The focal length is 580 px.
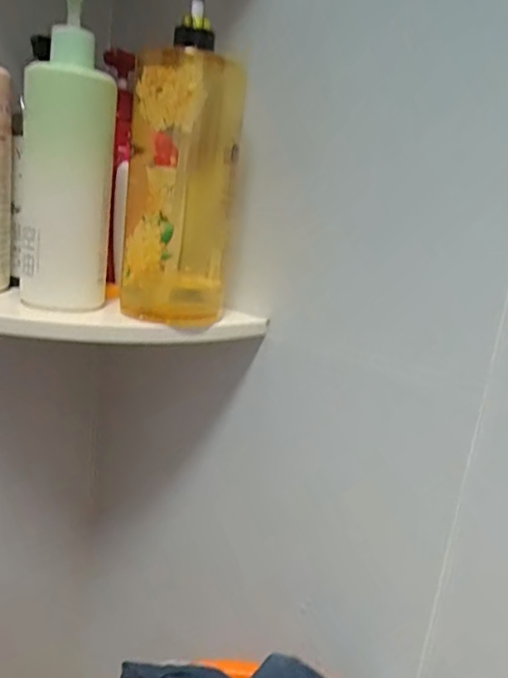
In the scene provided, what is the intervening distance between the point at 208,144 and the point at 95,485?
372mm

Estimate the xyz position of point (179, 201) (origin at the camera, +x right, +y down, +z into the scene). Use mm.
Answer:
(-69, -126, 537)

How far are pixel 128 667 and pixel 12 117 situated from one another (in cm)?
50.9

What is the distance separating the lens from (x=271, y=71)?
0.505 m

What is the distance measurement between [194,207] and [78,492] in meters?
0.330

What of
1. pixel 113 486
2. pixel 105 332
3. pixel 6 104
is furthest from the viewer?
pixel 113 486

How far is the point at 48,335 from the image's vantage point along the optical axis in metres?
0.460

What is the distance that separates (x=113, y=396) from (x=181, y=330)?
0.102m

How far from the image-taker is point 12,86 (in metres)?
0.517

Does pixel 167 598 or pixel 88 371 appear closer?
pixel 88 371

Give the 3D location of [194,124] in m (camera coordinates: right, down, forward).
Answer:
(-0.049, -0.175, 0.479)

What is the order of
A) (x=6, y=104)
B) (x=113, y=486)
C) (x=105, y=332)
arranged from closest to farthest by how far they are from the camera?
(x=105, y=332)
(x=6, y=104)
(x=113, y=486)

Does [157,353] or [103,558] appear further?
[103,558]

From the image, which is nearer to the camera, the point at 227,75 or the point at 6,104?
the point at 227,75

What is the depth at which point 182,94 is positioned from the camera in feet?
1.475

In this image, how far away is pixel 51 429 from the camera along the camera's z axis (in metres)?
0.571

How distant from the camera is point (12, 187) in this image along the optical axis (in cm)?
53.6

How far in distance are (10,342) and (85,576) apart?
0.332m

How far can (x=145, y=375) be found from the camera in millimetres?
523

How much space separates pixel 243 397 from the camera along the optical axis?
1.940ft

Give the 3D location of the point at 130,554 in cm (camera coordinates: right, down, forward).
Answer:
(-14.0, 24.5, 65.3)

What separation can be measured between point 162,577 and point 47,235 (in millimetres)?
393

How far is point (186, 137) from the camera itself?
48.3 centimetres
